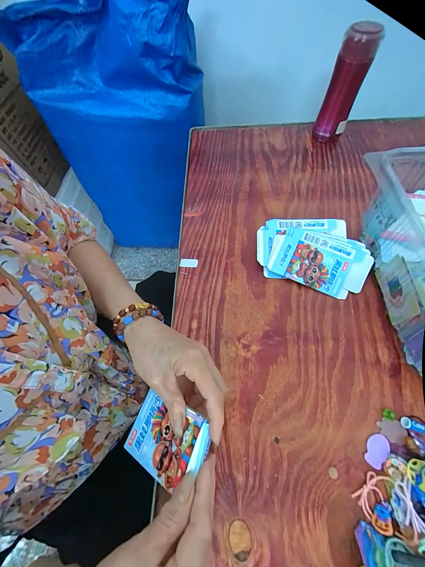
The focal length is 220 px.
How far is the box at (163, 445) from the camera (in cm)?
22.6
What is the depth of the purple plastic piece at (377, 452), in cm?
25.8
